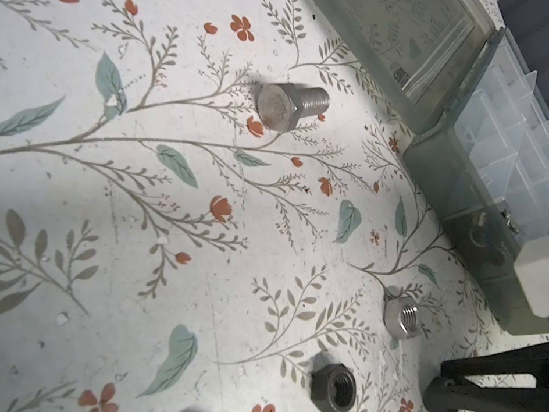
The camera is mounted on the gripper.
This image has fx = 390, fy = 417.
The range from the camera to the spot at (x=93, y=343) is 14.6 cm.
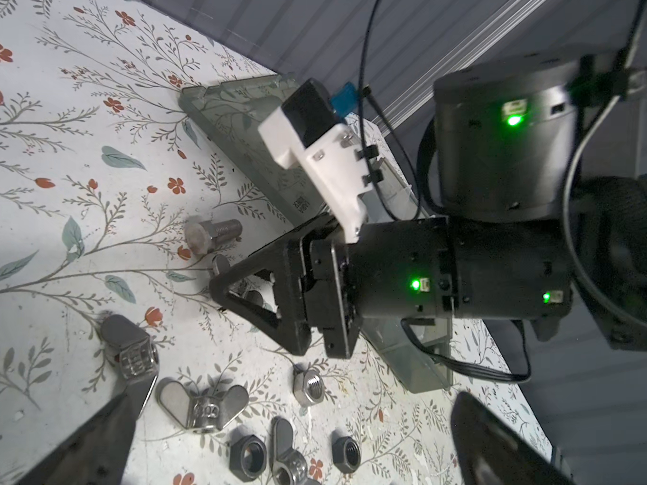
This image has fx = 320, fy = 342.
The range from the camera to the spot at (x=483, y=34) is 69.7 cm.
